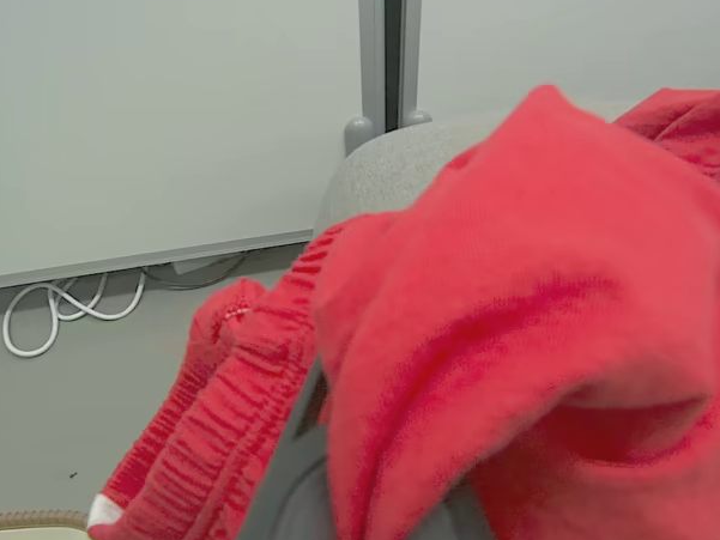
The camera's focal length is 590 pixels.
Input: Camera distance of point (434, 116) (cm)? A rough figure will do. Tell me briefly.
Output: About 80 centimeters from the camera.
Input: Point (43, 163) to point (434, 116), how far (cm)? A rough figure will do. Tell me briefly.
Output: Best guess: 50 centimeters.
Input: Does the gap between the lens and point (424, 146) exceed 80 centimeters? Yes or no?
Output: no
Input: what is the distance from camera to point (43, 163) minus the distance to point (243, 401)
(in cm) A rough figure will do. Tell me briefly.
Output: by 62 centimeters
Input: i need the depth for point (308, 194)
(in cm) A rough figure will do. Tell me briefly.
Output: Somewhere near 83 centimeters.
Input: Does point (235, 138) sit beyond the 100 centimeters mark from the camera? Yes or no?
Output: no
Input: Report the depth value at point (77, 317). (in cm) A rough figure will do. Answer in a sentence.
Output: Point (77, 317) sits about 85 centimeters away.
